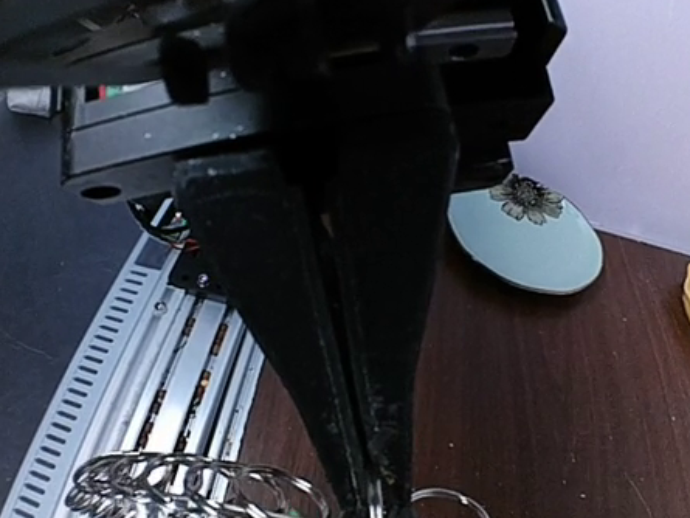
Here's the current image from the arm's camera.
I'd like the distance from the camera to the spot at [496, 439]. In mm, please. -> 414
Range to the spot at [597, 309]? In mm, please. -> 537
Compute the depth of the spot at [155, 372] in camera coordinates. In mm, please. -> 407
how much further back is the spot at [143, 230] compared to the spot at [121, 332]
In mm, please. -> 82
How far off is the spot at [394, 272] from whoever took this picture? In mm, please. -> 84
Compute the depth of the spot at [351, 438] in camera coordinates. In mm, please. -> 92
